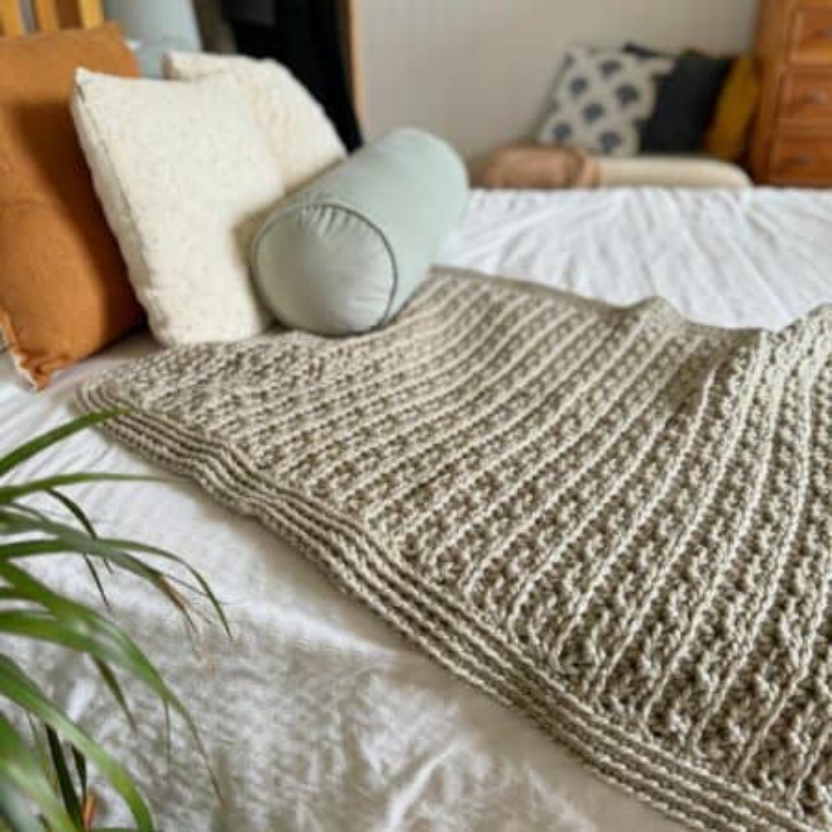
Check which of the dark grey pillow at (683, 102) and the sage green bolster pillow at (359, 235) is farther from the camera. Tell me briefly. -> The dark grey pillow, I'd say.
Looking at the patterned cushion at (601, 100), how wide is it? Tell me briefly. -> Looks like 1.6 feet.
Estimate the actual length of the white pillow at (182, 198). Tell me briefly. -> It measures roughly 1.4 feet.
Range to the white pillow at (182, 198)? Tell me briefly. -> Its depth is about 6.5 feet.
